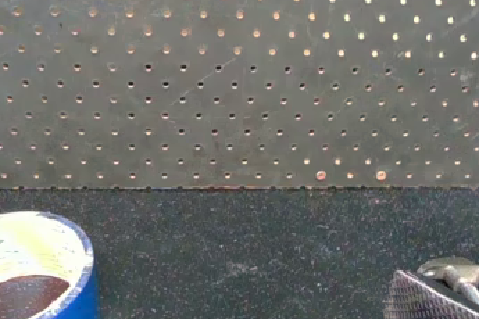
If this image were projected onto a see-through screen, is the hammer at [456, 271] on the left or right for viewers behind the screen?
Left
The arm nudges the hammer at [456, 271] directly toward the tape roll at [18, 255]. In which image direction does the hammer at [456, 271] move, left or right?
Left
